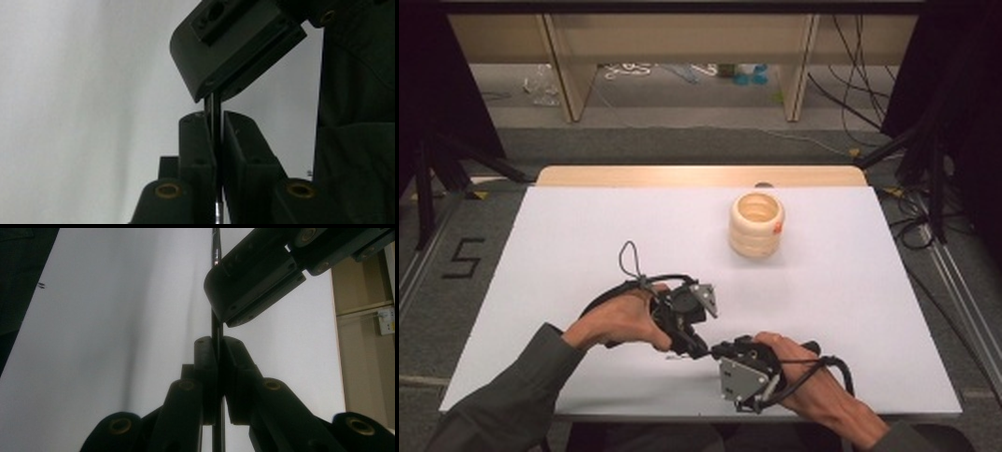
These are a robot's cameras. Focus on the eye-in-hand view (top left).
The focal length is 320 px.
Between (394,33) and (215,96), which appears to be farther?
(394,33)

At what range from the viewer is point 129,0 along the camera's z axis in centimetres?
17.6

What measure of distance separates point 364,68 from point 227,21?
191mm

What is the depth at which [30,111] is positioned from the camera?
159 mm

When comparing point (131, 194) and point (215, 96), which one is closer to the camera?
point (215, 96)

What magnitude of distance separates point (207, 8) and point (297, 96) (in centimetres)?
11.6

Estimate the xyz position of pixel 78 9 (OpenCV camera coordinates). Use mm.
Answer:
(-63, -54, 170)

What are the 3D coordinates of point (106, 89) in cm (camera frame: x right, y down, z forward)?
(-4.8, -1.2, 16.8)

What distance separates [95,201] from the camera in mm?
160

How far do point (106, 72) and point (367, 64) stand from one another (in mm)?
186

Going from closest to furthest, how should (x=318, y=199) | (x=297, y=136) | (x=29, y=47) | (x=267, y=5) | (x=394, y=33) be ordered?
(x=318, y=199), (x=267, y=5), (x=29, y=47), (x=297, y=136), (x=394, y=33)

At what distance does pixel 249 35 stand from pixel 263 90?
98 mm

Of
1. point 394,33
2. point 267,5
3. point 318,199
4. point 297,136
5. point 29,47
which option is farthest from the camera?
point 394,33

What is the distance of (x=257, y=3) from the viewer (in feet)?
0.304

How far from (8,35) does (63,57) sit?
0.097 ft

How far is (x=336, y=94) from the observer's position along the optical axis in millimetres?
238

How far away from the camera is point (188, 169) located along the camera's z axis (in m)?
0.071

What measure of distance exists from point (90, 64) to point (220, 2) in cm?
10.3

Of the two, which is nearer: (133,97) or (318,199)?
(318,199)

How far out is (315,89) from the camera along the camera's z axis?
0.191 metres

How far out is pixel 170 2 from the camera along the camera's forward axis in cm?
18.1

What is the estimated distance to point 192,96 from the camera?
9.9 cm

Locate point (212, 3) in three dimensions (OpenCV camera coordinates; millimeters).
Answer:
(4, -29, 87)
